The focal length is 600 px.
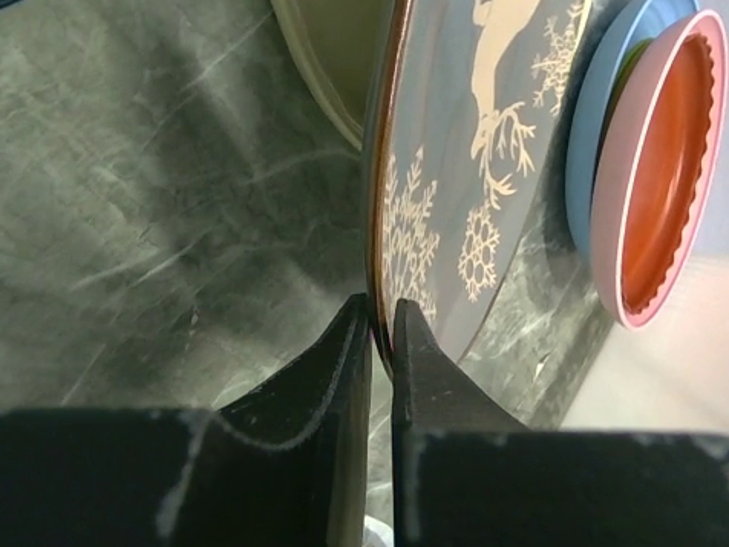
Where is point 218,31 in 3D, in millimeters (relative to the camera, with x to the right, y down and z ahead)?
(-41, -67, 166)

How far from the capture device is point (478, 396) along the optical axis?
86 millimetres

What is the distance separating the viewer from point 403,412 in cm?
8.0

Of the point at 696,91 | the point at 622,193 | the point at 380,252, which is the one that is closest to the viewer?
the point at 380,252

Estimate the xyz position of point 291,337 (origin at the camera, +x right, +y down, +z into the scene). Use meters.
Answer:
(-0.026, 0.023, 0.224)

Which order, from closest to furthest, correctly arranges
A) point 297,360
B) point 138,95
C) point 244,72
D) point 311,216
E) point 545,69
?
point 297,360 → point 138,95 → point 244,72 → point 311,216 → point 545,69

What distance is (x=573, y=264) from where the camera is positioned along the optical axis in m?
0.41

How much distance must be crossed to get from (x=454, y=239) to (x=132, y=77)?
0.12 meters

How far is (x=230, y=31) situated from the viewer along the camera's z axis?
16.9 centimetres

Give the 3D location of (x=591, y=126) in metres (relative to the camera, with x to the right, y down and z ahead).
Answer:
(0.125, -0.080, 0.315)

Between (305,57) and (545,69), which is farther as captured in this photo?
(545,69)

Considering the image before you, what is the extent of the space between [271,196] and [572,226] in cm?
22.4

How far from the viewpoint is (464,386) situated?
90 mm

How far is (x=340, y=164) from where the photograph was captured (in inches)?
8.52

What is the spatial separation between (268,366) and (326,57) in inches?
4.28

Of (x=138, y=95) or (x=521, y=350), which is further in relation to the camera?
(x=521, y=350)

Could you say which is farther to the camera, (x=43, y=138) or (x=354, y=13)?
(x=354, y=13)

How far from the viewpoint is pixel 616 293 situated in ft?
1.03

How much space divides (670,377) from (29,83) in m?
0.40

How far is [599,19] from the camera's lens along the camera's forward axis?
0.34 metres

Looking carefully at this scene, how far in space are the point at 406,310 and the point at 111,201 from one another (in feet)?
0.28

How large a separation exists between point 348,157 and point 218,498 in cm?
18.9

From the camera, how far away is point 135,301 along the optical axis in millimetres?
173
